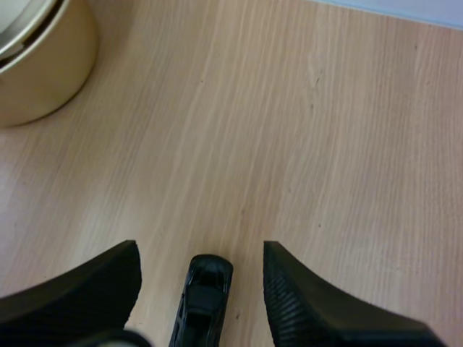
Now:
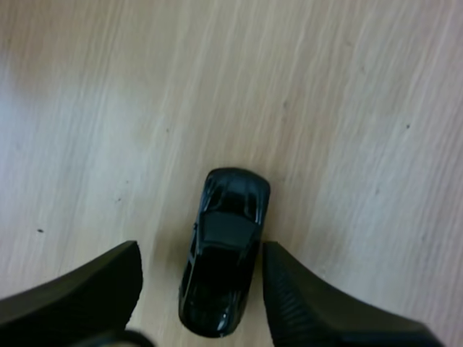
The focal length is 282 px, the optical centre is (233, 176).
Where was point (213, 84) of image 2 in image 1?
[196, 197]
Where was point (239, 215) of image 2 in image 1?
[212, 287]
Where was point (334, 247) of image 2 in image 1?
hidden
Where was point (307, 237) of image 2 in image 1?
[260, 303]
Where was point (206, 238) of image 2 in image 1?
[190, 304]
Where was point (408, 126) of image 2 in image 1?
[319, 226]
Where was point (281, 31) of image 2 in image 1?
[239, 166]
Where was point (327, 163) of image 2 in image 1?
hidden
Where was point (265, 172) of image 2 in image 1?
[230, 257]
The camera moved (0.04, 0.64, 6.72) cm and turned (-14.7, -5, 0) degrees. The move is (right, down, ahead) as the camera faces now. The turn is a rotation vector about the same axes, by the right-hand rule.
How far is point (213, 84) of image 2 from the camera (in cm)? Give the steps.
In image 1: (196, 197)
Lens distortion: small
Without the rotation = (196, 197) rotated by (14.7, 5, 0) degrees = (221, 124)
Parallax in y = 124 - 84 = 40 px
Pixels from centre = 124 - 176 = -52 px
Depth = (focal length × move down - pixels from centre × move ahead) / parallax = (282 × 0.64 - (-52) × 6.72) / 40 = (180.48 - (-349.44)) / 40 = 529.92 / 40 = 13.2 cm
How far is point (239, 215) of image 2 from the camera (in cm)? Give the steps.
In image 1: (212, 287)
Lens distortion: small
Without the rotation = (212, 287) rotated by (14.7, 5, 0) degrees = (237, 209)
Parallax in y = 209 - 215 = -6 px, too small to triangulate
Depth by eye ≈ 11.2 cm
